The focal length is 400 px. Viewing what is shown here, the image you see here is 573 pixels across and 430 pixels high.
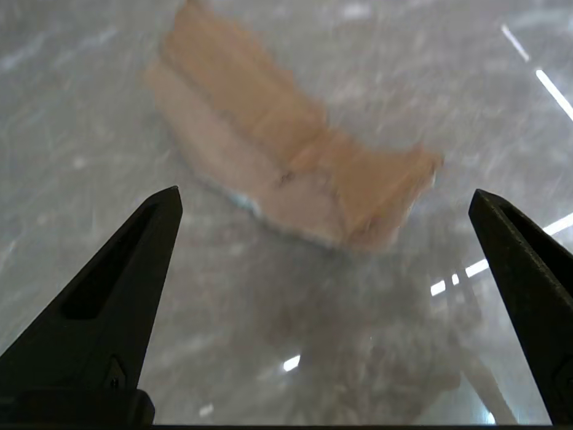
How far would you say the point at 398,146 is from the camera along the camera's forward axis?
19.6 centimetres

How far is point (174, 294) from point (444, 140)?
154mm

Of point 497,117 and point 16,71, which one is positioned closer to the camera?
point 497,117

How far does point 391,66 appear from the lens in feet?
0.68

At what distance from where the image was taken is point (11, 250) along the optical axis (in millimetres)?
233

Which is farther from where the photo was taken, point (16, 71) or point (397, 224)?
point (16, 71)

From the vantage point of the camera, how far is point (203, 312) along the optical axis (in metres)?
0.20

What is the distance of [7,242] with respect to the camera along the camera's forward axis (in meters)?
0.23

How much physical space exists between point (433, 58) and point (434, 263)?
0.345 ft

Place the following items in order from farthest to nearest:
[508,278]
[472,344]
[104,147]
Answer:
[104,147]
[472,344]
[508,278]

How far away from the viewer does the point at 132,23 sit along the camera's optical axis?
10.02 inches

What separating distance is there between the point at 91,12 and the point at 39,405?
0.913ft

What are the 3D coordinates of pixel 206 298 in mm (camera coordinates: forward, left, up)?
(200, 40, -42)

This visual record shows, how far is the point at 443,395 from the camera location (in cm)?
16.6

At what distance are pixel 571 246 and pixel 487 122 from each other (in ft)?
0.22

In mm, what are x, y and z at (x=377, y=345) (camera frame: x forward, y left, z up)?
(177, -40, -58)

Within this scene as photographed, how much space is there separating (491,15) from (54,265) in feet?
0.88

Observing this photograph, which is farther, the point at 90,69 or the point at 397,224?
the point at 90,69

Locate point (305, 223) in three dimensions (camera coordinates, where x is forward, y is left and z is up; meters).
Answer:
(0.193, -0.009, -0.004)

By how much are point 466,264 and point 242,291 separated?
105 millimetres

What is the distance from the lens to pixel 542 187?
177 mm

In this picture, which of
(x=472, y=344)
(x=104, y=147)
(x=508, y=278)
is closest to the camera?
(x=508, y=278)

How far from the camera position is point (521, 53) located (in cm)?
19.3
